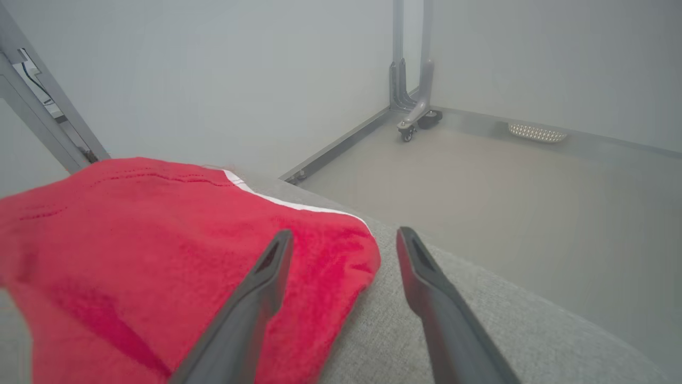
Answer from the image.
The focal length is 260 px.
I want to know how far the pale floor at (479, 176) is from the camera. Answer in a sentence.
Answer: The pale floor at (479, 176) is at a depth of 30.5 inches.
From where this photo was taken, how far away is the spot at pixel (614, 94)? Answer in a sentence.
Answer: The distance between the lens and the spot at pixel (614, 94) is 24.8 inches.
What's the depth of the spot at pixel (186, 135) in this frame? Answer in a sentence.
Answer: The depth of the spot at pixel (186, 135) is 21.8 inches.
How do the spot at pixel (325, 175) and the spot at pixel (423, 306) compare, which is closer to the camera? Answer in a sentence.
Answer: Between the spot at pixel (325, 175) and the spot at pixel (423, 306), the one closer to the camera is the spot at pixel (423, 306).
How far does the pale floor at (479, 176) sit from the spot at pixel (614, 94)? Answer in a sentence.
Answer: The Euclidean distance from the spot at pixel (614, 94) to the pale floor at (479, 176) measures 14.6 inches.
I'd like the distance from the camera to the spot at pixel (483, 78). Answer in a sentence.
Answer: The spot at pixel (483, 78) sits 32.7 inches from the camera.
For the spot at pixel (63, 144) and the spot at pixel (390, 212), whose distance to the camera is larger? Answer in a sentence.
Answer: Comparing how far the spot at pixel (63, 144) and the spot at pixel (390, 212) are from the camera, the farther is the spot at pixel (390, 212).
